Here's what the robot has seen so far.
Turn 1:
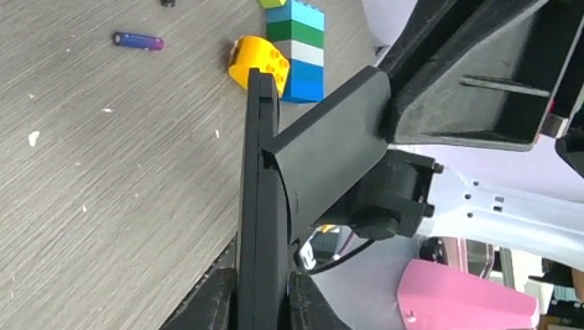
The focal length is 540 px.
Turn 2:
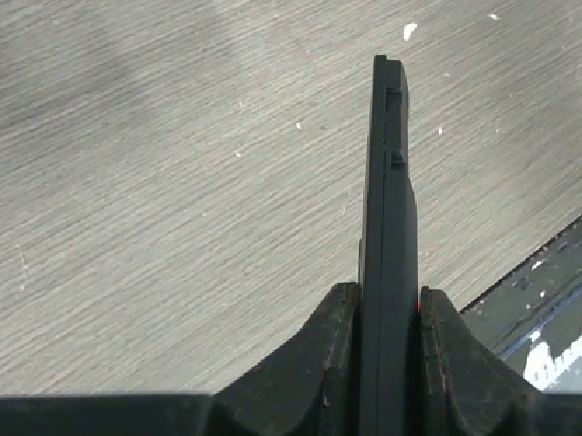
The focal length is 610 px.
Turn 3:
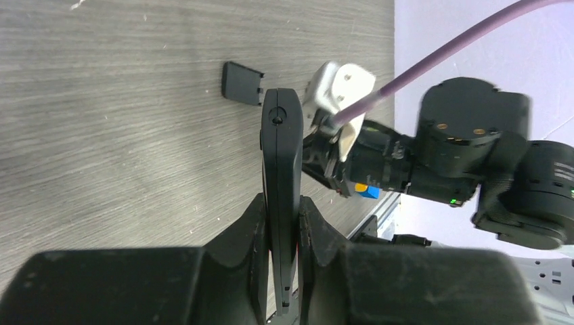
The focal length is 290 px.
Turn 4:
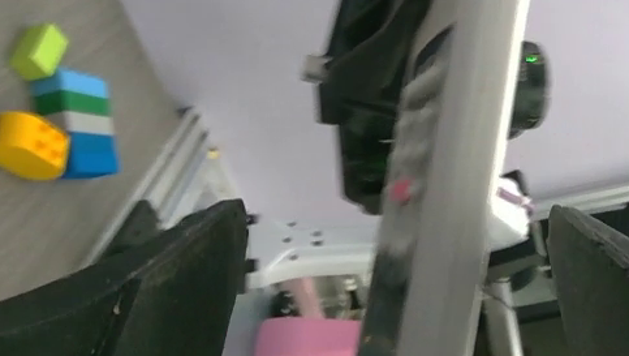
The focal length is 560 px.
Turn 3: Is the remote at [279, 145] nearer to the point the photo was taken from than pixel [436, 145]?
Yes
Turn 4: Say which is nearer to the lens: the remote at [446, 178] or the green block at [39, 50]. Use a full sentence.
From the camera's viewpoint, the closer of the remote at [446, 178] and the green block at [39, 50] is the remote.
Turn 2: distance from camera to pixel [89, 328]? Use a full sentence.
Pixel [89, 328] has a depth from the camera of 29.2 centimeters.
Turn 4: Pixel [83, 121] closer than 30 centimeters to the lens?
No
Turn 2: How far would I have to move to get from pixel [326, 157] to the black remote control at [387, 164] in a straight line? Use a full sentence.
Between pixel [326, 157] and the black remote control at [387, 164], the distance is 18.1 centimeters.
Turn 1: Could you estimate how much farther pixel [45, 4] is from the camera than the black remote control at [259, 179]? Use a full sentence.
The camera's distance to pixel [45, 4] is greater than its distance to the black remote control at [259, 179] by 21.9 centimeters.
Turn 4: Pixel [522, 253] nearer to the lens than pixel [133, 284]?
No
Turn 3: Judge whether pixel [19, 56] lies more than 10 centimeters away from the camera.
Yes
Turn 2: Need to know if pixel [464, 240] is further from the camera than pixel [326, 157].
Yes
